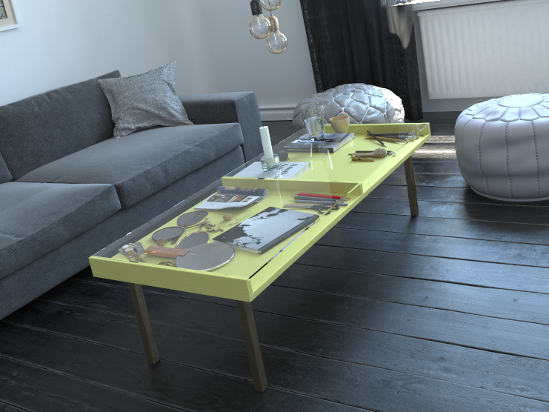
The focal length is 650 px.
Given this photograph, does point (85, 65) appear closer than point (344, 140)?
Yes

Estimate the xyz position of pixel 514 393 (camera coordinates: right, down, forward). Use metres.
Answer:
(0.62, 0.48, 1.74)

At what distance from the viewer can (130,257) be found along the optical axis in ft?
37.4

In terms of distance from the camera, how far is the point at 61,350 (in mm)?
2364

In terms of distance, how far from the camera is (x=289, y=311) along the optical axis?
233 cm

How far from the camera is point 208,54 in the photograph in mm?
5144

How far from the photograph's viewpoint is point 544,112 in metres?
2.74

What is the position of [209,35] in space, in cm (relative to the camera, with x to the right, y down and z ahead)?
(-52, -135, 508)

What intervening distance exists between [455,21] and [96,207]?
257 cm

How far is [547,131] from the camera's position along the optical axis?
2.67 meters

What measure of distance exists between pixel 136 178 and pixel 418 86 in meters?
2.10

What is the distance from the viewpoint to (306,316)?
2.27 meters

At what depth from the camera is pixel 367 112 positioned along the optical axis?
363 cm

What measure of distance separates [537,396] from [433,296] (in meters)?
0.57

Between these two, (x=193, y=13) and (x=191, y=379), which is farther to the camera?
(x=193, y=13)

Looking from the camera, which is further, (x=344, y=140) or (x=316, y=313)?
(x=344, y=140)

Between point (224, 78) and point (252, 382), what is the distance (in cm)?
355

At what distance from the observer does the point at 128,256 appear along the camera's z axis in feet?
37.4

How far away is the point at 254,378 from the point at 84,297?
3.54 feet

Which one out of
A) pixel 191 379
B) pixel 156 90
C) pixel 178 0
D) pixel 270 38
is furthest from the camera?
pixel 178 0

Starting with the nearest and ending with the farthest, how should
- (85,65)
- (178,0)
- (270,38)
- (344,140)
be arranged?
(270,38), (85,65), (178,0), (344,140)

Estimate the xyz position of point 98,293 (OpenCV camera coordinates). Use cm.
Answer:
(-72, 36, 274)

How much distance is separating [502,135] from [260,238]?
833cm
